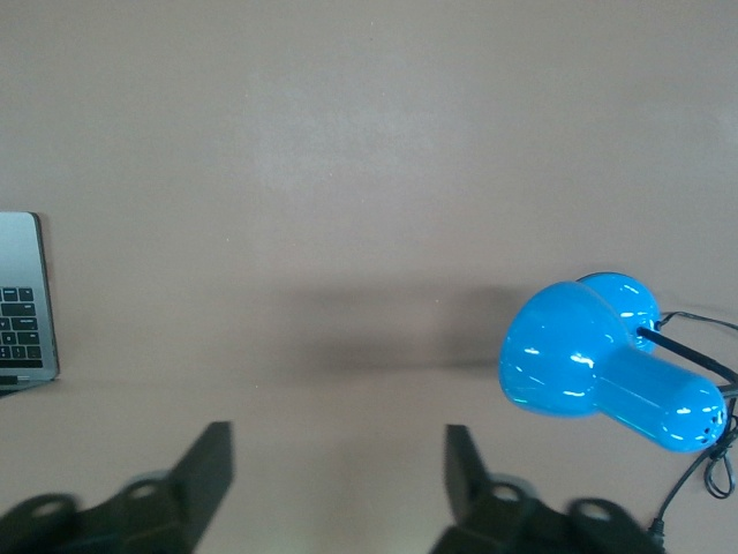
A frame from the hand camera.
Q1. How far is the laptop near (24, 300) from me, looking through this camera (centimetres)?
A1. It's 54.2 centimetres away.

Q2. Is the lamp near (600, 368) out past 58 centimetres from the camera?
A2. No

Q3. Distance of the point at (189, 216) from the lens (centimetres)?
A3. 53.5 centimetres or so.

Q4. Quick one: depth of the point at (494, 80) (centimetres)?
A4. 51.3 centimetres from the camera.

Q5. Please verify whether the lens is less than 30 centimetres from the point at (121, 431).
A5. No

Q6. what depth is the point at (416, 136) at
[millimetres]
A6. Roughly 523 millimetres.

